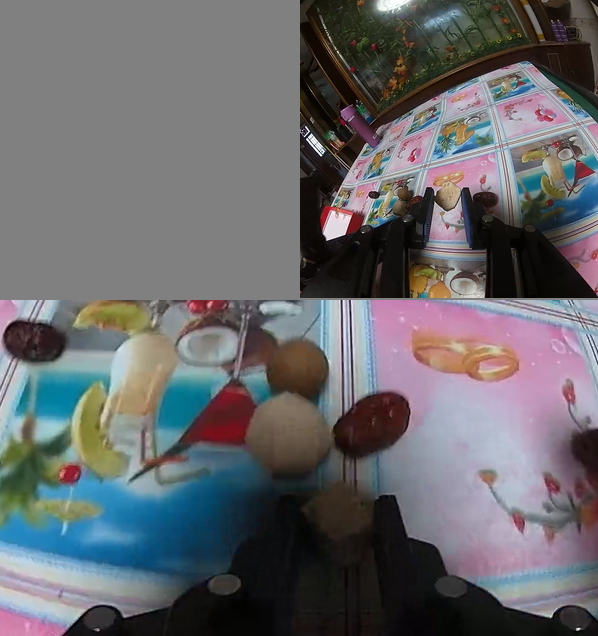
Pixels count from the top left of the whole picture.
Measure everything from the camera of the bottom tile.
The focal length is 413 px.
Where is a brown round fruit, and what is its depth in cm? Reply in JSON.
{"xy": [297, 365], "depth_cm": 14.1}
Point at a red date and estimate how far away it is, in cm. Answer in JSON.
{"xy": [372, 423], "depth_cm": 13.7}
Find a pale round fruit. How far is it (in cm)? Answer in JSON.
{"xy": [289, 436], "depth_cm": 12.3}
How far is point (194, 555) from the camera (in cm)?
11.6
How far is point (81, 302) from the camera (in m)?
0.157
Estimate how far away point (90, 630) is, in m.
0.060
